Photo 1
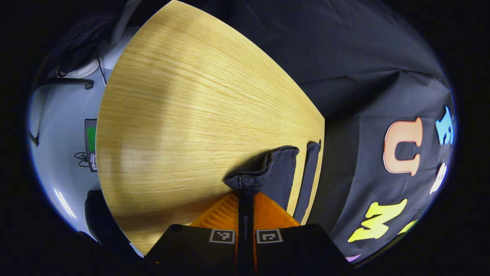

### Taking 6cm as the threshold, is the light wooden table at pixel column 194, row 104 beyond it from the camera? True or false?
True

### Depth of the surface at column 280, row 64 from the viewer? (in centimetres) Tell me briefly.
About 59.6cm.

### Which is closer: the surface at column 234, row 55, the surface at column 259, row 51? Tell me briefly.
I'd say the surface at column 234, row 55.

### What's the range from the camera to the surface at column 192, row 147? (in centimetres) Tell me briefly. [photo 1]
Somewhere near 10.2cm.

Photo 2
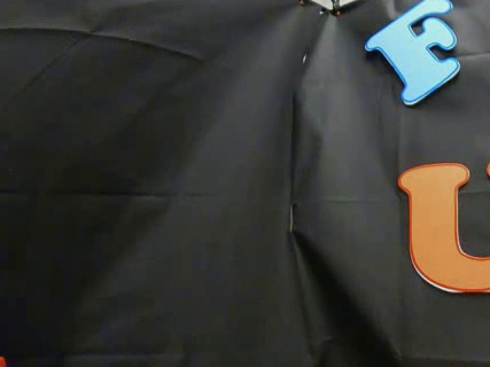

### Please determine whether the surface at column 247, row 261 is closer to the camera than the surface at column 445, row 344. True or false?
False

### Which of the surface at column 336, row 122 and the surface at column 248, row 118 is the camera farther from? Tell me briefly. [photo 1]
The surface at column 336, row 122 is the more distant one.

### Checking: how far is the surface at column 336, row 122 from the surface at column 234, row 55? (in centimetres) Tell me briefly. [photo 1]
I get 64.1cm.

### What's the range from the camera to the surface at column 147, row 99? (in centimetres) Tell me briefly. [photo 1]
The depth is 7.1cm.

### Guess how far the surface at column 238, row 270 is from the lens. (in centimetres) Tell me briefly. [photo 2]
Approximately 78.9cm.

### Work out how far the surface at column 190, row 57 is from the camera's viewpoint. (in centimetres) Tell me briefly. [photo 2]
87.4cm.

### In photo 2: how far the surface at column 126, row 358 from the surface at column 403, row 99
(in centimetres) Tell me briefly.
It's about 85.0cm.

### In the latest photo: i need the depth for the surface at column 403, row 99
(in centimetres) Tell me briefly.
Estimated at 74.3cm.

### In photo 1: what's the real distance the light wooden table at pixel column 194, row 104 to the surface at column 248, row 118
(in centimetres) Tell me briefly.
That's roughly 6.7cm.

